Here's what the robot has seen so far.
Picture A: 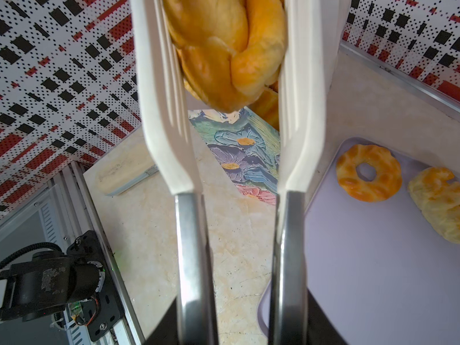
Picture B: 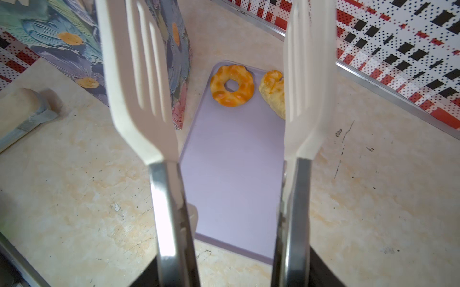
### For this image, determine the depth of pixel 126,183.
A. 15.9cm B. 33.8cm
B

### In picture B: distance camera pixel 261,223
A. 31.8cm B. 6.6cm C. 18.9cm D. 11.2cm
A

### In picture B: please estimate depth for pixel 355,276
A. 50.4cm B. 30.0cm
B

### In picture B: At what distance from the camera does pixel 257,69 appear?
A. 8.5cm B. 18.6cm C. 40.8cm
C

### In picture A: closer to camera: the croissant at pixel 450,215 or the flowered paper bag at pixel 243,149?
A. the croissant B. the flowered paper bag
B

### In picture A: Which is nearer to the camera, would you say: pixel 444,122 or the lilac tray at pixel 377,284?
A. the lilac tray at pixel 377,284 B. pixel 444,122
A

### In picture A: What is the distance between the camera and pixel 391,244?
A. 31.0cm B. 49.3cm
A

